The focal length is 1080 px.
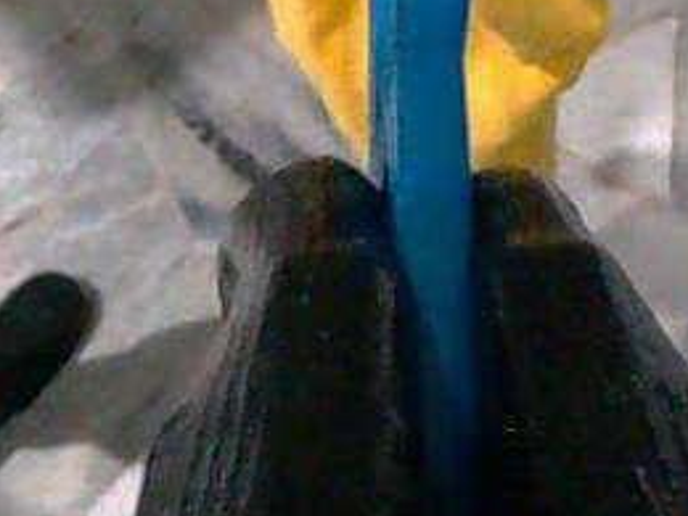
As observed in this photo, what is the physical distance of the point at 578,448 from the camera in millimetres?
63

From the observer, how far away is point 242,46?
0.850m

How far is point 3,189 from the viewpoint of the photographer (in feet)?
2.690

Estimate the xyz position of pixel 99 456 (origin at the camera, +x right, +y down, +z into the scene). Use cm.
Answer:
(-17.0, 13.7, 75.0)

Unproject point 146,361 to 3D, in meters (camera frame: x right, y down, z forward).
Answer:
(-0.141, 0.073, 0.769)

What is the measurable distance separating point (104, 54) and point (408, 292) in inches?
32.28

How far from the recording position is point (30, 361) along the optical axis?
2.450 ft

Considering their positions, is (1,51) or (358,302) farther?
(1,51)

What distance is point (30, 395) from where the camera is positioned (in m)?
0.753

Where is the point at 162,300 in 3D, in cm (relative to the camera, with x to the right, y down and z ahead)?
(-13.3, 3.1, 78.4)

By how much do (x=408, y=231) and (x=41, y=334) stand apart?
71.0 centimetres

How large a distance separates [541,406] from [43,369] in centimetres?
72.6

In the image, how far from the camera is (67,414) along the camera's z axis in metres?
0.761

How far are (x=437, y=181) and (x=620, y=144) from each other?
77.3 cm

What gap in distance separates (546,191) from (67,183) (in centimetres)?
76.8

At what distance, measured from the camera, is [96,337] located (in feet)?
2.550

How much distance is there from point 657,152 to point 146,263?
0.394 meters

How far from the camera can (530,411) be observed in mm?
64

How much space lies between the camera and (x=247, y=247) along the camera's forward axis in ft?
0.269
